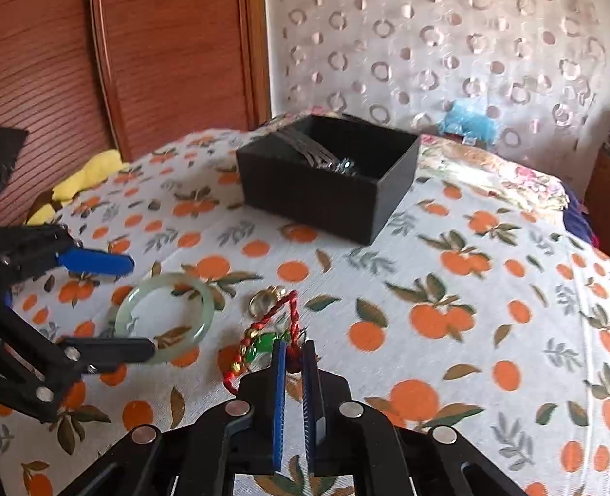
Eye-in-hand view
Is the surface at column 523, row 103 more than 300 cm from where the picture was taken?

nope

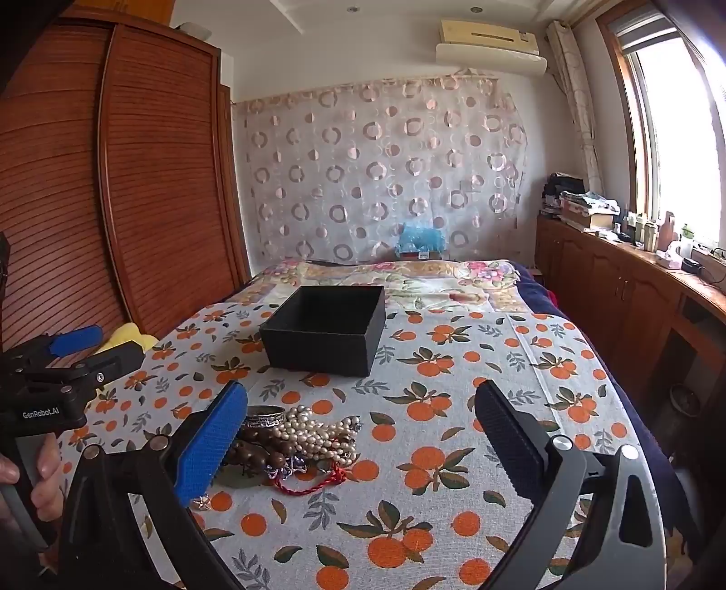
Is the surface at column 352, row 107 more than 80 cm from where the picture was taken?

yep

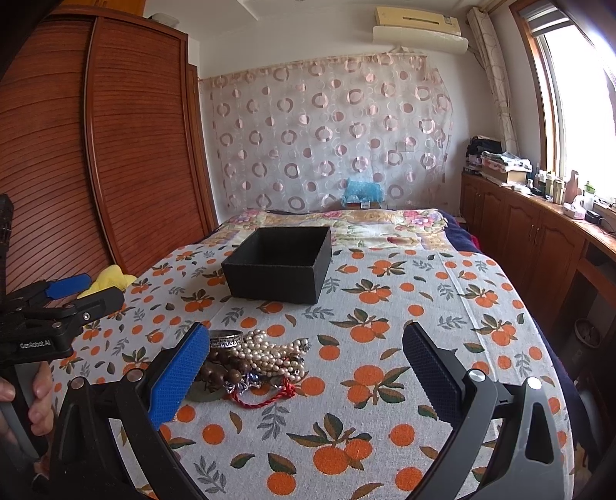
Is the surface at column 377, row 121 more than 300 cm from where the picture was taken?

nope

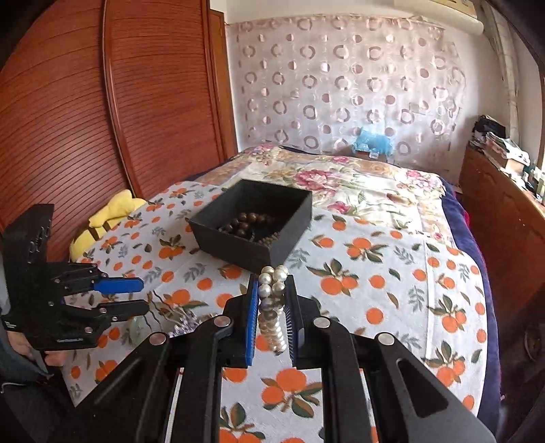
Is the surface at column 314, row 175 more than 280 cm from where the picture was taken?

nope

